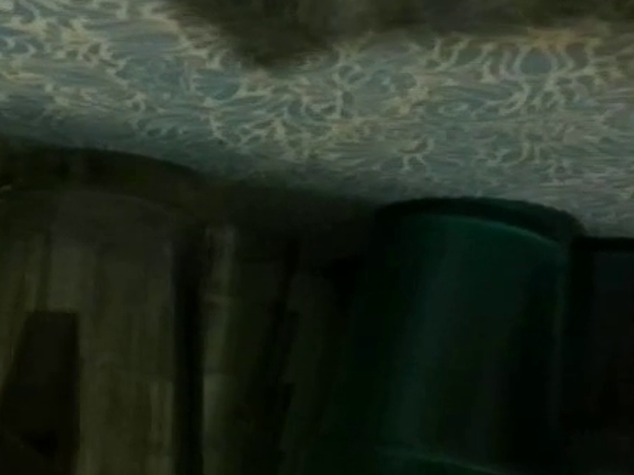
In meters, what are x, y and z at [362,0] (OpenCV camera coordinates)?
(0.008, -0.043, 0.193)

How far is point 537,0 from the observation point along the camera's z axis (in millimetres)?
192

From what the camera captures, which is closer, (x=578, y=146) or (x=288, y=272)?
(x=578, y=146)

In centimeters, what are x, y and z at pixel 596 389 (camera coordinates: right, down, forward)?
(9.1, 5.1, 36.9)

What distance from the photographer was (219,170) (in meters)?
0.319

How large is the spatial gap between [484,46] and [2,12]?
0.095 meters

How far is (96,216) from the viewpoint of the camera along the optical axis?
0.305 m

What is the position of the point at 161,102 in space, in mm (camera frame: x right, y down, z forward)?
(-38, -33, 255)

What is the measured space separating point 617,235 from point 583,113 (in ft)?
0.446

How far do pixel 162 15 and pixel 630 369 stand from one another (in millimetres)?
238

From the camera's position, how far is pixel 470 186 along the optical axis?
0.323 metres

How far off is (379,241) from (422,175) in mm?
48

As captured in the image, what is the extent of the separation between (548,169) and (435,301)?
0.060 meters

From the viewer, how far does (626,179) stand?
306 mm

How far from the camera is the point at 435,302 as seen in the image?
33.5 cm

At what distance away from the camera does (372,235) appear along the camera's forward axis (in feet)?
1.178

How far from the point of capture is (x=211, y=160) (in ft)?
1.011

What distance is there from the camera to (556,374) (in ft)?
1.131

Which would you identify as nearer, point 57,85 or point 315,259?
point 57,85
